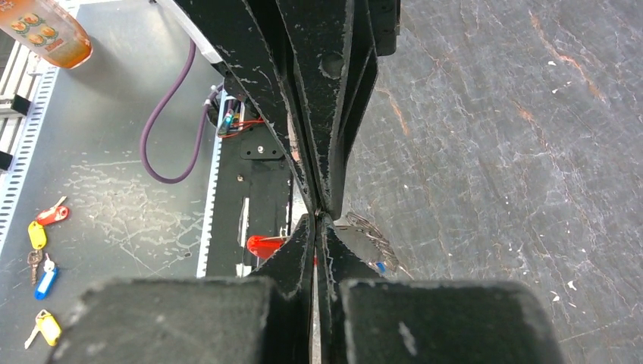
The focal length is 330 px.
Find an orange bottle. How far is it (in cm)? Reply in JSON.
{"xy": [36, 22], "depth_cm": 51.4}
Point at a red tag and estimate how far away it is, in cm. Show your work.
Location: (54, 215)
Edge pixels: (36, 221), (68, 210)
Apparent size = √((68 - 36)² + (221 - 210)²) = 34 px
Physical size ≈ 5.2 cm
Depth = focal length × physical size / apparent size = 330 × 5.2 / 34 = 50.5 cm
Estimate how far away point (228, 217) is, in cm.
47.5
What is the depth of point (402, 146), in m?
0.474
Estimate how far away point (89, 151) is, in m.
0.547
